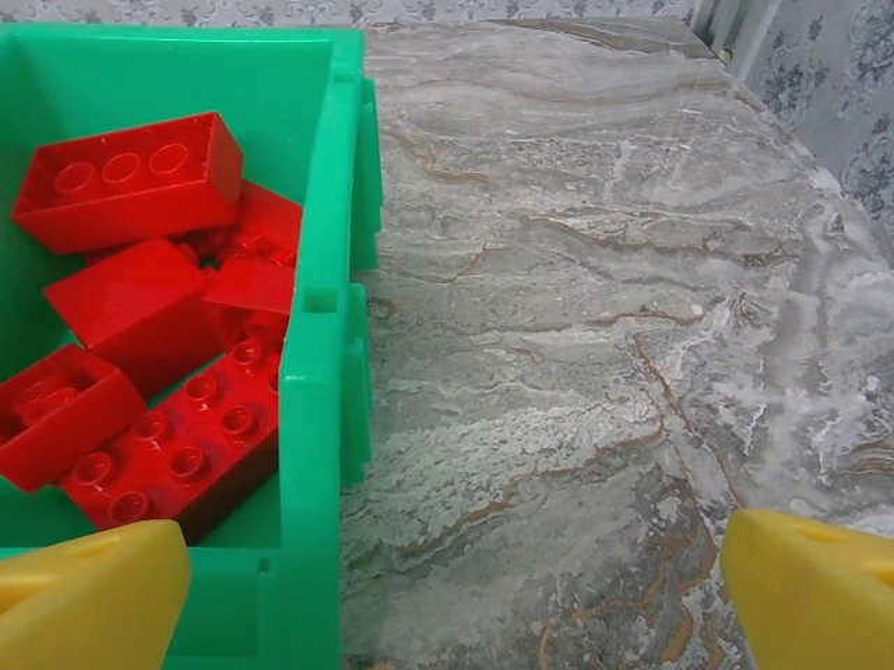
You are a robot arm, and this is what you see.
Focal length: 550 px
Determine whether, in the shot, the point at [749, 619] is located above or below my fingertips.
Below
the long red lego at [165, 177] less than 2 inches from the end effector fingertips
Nope
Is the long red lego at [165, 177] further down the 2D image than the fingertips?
Nope
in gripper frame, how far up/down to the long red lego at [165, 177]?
1.8 inches up
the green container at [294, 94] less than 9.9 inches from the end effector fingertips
Yep
